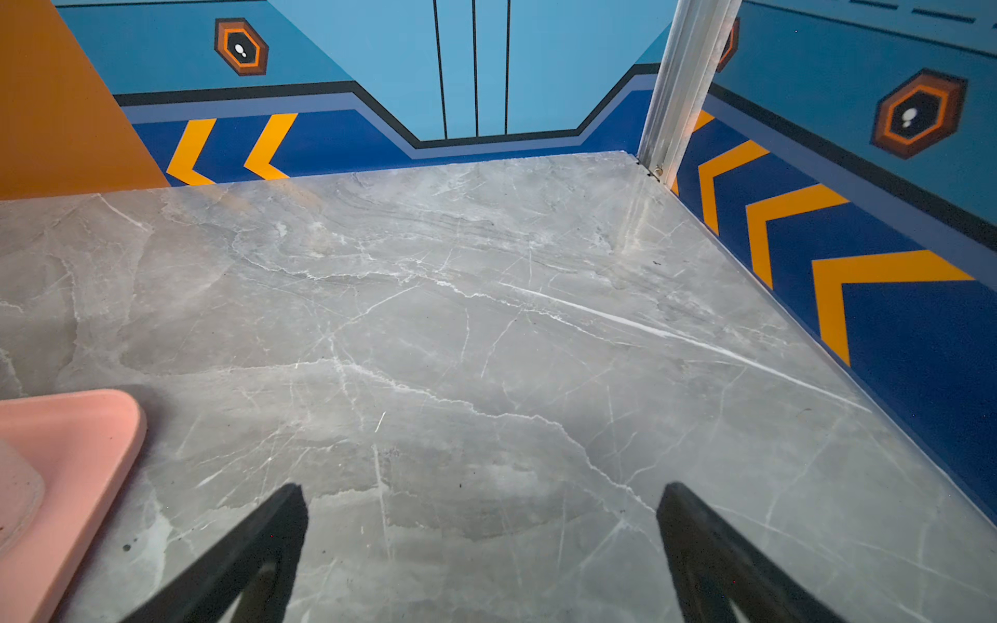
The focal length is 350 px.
The remaining forward travel before the fingers are even with the salmon-pink tray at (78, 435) is 3 inches.
To line the gripper up with the salmon-pink tray, it needs to move 9 inches to the left.
